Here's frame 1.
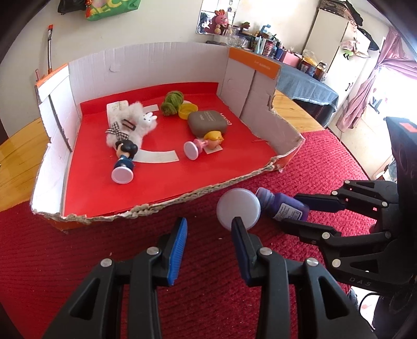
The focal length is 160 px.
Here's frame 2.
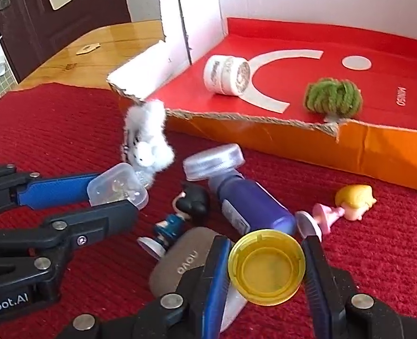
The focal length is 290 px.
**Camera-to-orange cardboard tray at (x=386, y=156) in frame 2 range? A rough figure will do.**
roughly 6 inches

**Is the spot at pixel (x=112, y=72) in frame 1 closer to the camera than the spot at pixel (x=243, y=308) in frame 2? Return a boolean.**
false

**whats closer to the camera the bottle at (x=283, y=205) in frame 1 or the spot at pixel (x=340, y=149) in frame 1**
the bottle at (x=283, y=205) in frame 1

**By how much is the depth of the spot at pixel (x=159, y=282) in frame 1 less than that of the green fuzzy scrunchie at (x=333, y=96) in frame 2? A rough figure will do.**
5 inches

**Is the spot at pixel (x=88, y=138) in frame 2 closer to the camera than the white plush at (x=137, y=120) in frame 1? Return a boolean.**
false

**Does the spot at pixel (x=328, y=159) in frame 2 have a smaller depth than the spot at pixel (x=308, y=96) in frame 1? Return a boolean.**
true

